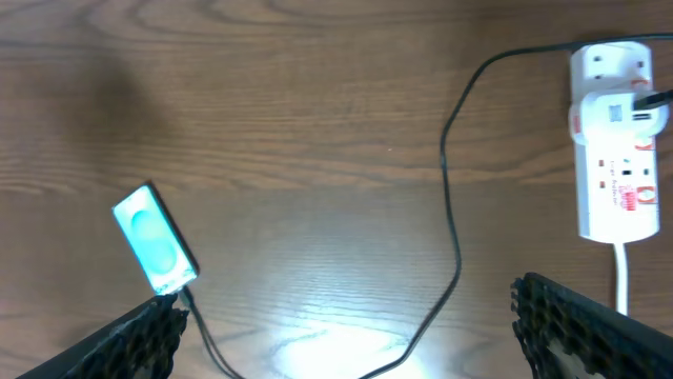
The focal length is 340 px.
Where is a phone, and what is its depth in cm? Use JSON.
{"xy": [141, 214], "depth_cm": 46.3}
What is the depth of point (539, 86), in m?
0.381
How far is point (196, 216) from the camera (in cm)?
45.7
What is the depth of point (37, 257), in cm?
50.3
